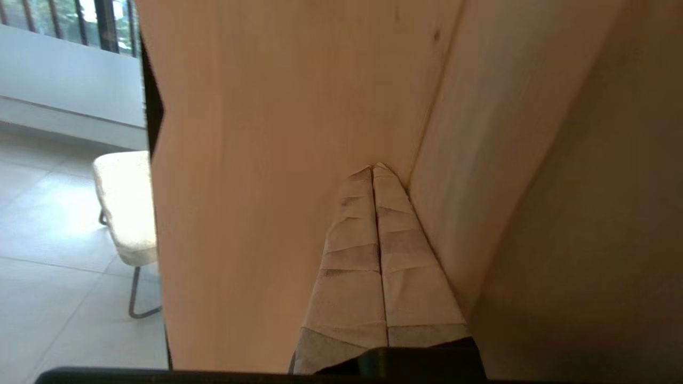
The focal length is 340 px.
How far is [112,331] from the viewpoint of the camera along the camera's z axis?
1176 mm

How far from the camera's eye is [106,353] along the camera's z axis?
1118mm

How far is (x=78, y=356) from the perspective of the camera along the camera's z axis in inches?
43.26

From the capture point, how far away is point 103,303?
1243 mm

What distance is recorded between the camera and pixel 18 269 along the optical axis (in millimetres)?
1274

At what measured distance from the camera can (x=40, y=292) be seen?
4.019 feet

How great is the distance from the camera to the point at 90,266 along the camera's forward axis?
4.404 ft

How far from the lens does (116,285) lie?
51.40 inches
